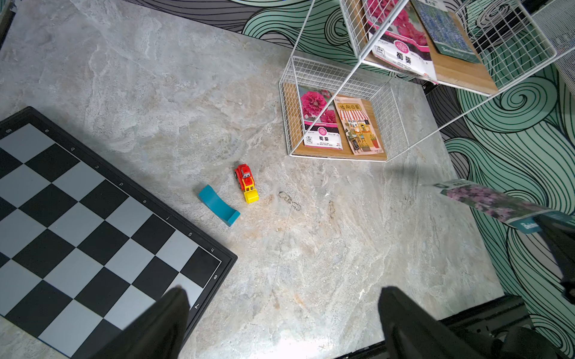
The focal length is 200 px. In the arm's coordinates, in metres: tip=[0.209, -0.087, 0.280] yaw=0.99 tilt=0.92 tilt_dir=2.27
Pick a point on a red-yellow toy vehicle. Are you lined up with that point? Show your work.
Red-yellow toy vehicle: at (242, 172)
Going straight down, the gripper lands at: (225, 280)
Error right in the image ≈ 0.009 m
Error up in the image ≈ 0.176 m
Image right, in the arm's axes = (cos(yaw), sin(yaw)) = (cos(0.99), sin(0.99)) = (0.549, 0.836)
Image up, in the arm's axes = (-sin(yaw), cos(yaw)) = (-0.836, 0.549)
Move = error right × image right + error up × image up = 0.009 × (0.549, 0.836) + 0.176 × (-0.836, 0.549) = (-0.142, 0.104) m
Goal = tip + move = (0.209, -0.087) + (-0.142, 0.104) = (0.067, 0.017) m
Length of the move = √((-0.142)² + 0.104²) = 0.176 m
Lined up (within 0.02 m)? 0.176 ≥ 0.02, so no
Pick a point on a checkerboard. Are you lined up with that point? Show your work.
Checkerboard: at (96, 247)
Going straight down, the gripper lands at: (225, 280)
Error right in the image ≈ -0.173 m
Error up in the image ≈ 0.041 m
Image right, in the arm's axes = (cos(yaw), sin(yaw)) = (cos(0.99), sin(0.99)) = (0.549, 0.836)
Image up, in the arm's axes = (-sin(yaw), cos(yaw)) = (-0.836, 0.549)
Move = error right × image right + error up × image up = -0.173 × (0.549, 0.836) + 0.041 × (-0.836, 0.549) = (-0.129, -0.122) m
Goal = tip + move = (0.209, -0.087) + (-0.129, -0.122) = (0.080, -0.209) m
Length of the move = √((-0.129)² + (-0.122)²) = 0.178 m
Lined up (within 0.02 m)? 0.178 ≥ 0.02, so no
